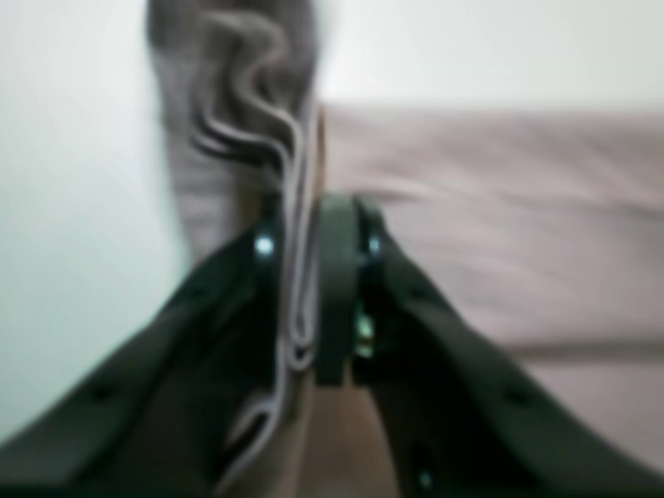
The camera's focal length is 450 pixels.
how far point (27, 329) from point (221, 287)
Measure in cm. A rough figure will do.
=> 14
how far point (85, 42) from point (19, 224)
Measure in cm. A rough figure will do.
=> 9
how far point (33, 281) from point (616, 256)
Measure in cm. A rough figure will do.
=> 24
